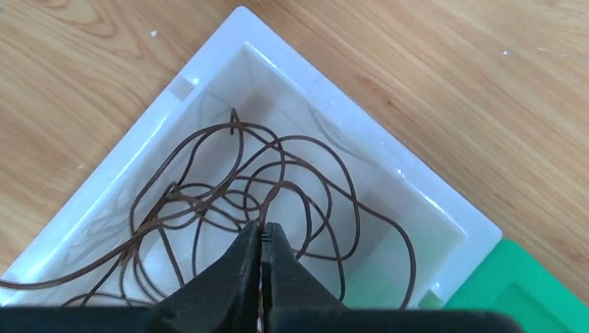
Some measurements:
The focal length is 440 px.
Depth comparison of the point at (235, 194) and the point at (114, 196): the farther is the point at (235, 194).
The distance from the point at (78, 247) to the point at (32, 151) is 95 millimeters.
Looking through the camera, the point at (579, 217) is about 232 millimeters away.
